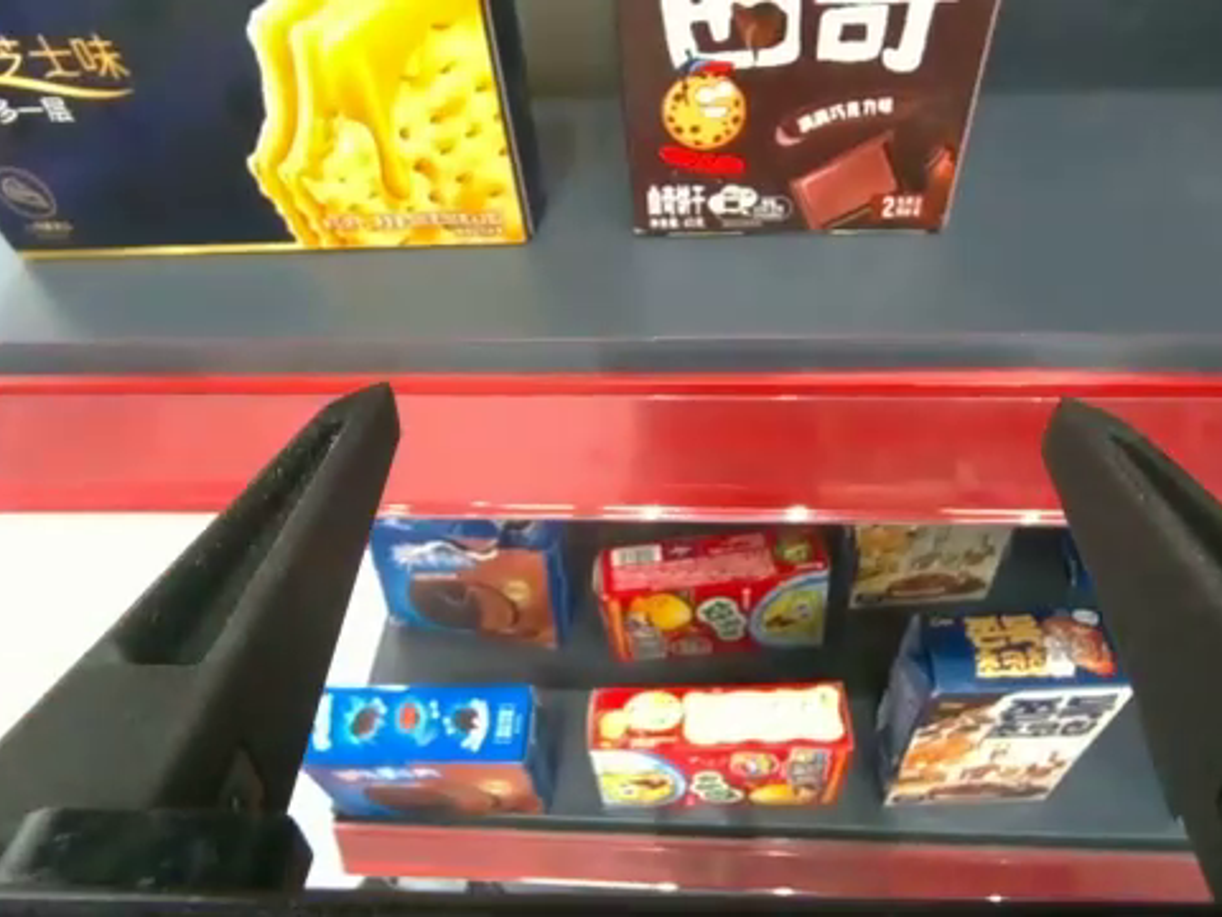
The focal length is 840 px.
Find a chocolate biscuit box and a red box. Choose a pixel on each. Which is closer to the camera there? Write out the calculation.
Chocolate biscuit box: pixel (798, 98), depth ~ 20.0 cm
Red box: pixel (714, 594), depth ~ 50.4 cm
Comparison: 20.0 < 50.4
Answer: chocolate biscuit box
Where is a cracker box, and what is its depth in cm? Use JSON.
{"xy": [154, 126], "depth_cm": 21.1}
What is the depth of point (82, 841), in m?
0.061
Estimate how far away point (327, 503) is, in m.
0.099
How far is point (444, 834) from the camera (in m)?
0.469
